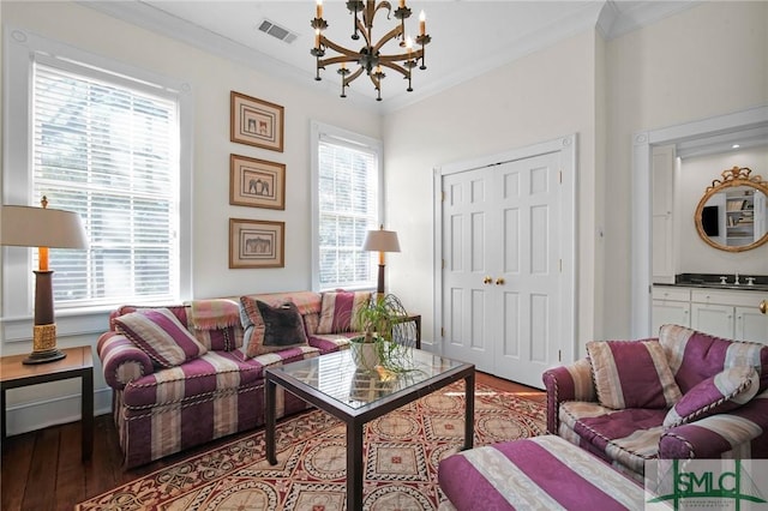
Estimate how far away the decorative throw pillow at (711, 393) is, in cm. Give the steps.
Edges: (662, 423), (760, 378)
Physical size ≈ 44.1 cm
Size in the image = √((760 − 662)² + (423 − 378)²) = 108 px
Focal length ≈ 350 px
Distance = focal length × physical size / size in the image = 350 × 44.1 / 108 = 142.9 cm
